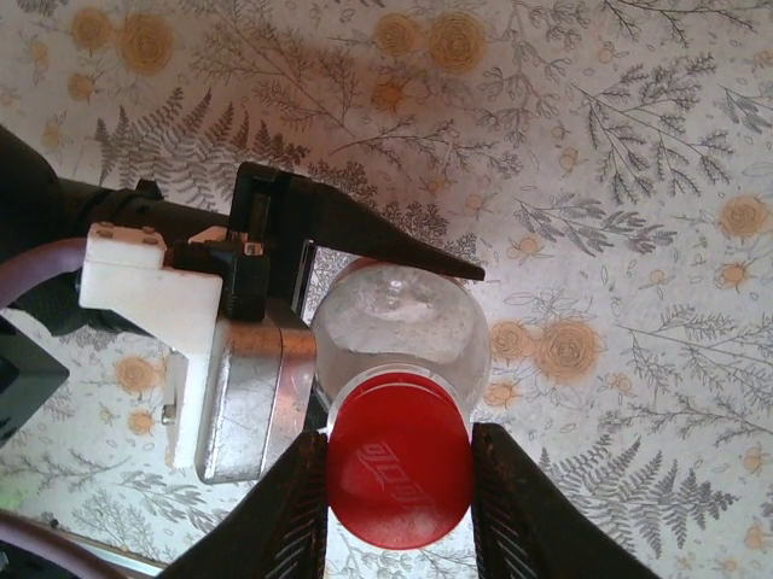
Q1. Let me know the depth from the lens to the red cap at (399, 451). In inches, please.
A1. It's about 3.3 inches away.

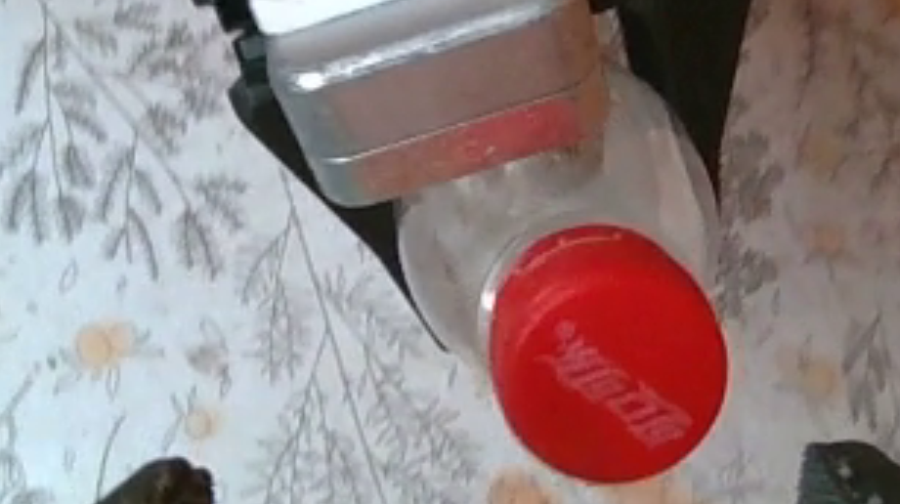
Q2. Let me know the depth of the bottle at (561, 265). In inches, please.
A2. It's about 5.7 inches away.

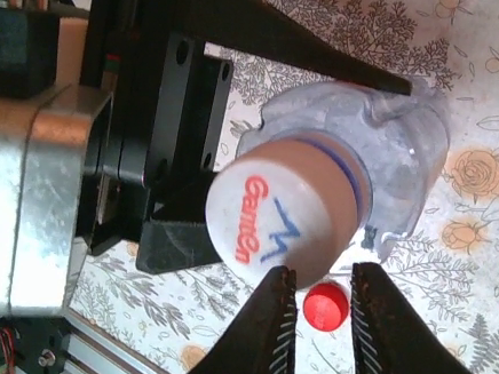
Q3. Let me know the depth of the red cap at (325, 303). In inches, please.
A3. It's about 11.6 inches away.

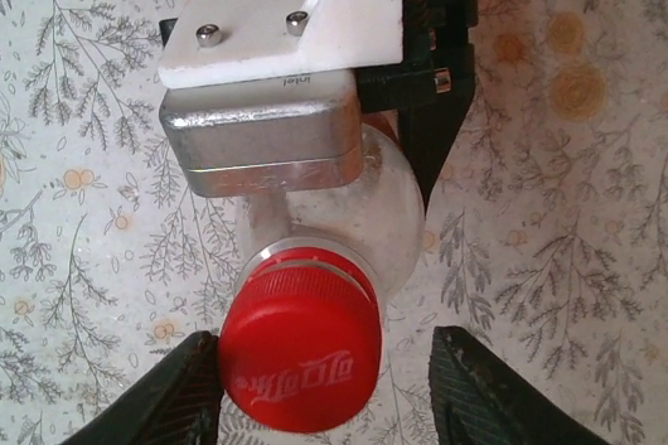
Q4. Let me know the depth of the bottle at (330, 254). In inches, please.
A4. It's about 3.9 inches away.

